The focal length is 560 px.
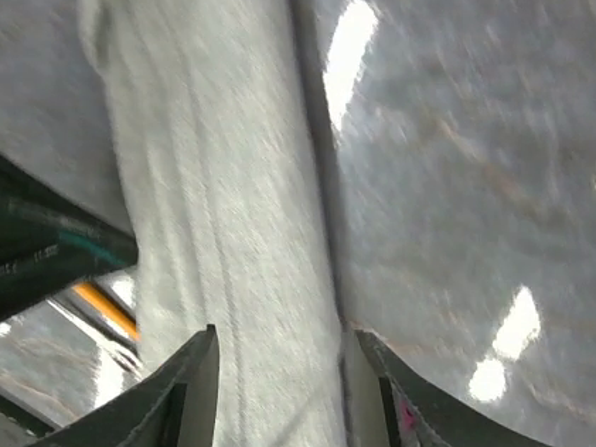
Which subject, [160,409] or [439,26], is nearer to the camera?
[160,409]

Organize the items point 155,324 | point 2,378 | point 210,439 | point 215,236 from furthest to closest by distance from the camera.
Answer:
1. point 2,378
2. point 155,324
3. point 215,236
4. point 210,439

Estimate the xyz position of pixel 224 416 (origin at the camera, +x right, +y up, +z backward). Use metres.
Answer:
(-0.034, -0.090, -0.251)

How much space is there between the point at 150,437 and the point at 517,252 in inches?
5.97

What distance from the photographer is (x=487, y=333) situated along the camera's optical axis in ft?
0.674

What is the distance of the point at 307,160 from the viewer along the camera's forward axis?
0.674 ft

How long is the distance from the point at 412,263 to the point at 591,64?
8.7cm

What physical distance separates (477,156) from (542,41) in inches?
1.55

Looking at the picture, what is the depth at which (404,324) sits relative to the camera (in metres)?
0.219

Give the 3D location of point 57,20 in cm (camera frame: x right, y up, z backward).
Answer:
(-10.5, 8.9, -24.7)

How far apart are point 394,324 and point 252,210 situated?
73 millimetres

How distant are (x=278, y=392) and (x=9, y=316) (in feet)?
0.377

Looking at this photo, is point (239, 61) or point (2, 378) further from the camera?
point (2, 378)

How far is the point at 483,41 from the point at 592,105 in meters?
0.039

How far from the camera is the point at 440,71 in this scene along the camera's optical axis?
18.8 centimetres

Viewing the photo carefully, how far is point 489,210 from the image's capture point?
0.193 metres

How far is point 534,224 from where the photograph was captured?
0.188 metres

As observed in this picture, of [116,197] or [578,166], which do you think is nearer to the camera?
[578,166]

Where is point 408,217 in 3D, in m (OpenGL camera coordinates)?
(0.041, 0.002, -0.206)

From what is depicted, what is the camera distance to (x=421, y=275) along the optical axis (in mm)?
210

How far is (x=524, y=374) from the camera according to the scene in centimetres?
20.4

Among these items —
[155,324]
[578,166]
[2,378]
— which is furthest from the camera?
[2,378]

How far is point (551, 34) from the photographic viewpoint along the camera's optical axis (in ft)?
0.563
